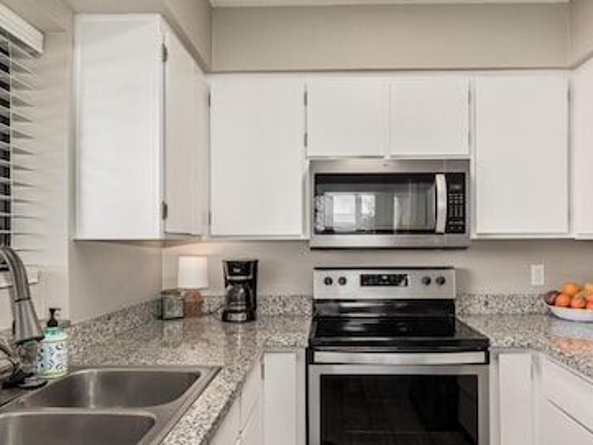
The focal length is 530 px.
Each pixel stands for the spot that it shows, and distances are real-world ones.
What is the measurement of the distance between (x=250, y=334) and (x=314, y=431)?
487mm

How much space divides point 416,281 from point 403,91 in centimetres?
95

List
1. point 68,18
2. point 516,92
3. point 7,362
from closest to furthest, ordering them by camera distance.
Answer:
point 7,362
point 68,18
point 516,92

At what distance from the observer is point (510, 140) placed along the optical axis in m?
2.52

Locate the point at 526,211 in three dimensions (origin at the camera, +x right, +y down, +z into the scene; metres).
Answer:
(1.12, -0.06, 2.52)

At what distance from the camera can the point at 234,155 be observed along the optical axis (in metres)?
2.60

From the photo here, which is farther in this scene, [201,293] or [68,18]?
[201,293]

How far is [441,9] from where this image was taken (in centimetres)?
259

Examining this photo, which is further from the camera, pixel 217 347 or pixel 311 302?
pixel 311 302

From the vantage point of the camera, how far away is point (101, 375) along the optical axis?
1673mm

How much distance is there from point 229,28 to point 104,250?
1.26 meters

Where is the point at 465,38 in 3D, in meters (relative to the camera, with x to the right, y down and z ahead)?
(0.83, -0.90, 2.57)

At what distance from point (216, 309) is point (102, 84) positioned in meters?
1.37

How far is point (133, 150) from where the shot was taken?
77.2 inches

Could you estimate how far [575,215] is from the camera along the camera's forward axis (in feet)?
8.10

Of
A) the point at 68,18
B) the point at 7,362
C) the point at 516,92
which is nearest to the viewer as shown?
the point at 7,362

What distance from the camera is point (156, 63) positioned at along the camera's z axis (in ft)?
6.46

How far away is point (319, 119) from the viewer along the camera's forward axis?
2.57 m

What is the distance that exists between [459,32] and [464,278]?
1266 mm

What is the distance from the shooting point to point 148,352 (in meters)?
1.91

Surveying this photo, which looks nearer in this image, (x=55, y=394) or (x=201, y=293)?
(x=55, y=394)

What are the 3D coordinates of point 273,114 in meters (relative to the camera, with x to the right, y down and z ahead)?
(-0.11, -0.53, 2.60)

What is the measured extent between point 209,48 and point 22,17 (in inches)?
37.9
